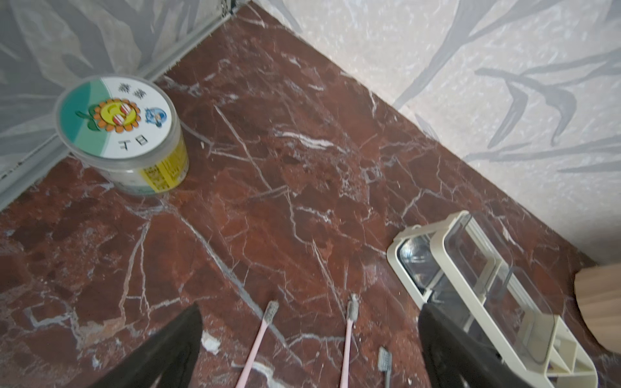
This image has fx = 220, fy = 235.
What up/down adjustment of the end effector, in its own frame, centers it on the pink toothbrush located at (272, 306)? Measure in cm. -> 13.6 cm down
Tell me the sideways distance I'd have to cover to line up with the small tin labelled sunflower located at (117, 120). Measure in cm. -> 16.0 cm to the left
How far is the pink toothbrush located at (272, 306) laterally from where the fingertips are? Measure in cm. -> 4.2 cm to the left
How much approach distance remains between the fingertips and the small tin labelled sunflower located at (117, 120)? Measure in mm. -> Approximately 125 mm
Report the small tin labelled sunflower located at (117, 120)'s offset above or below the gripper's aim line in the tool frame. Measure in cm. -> 5.7 cm up
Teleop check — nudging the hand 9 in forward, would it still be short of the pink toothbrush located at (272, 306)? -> No
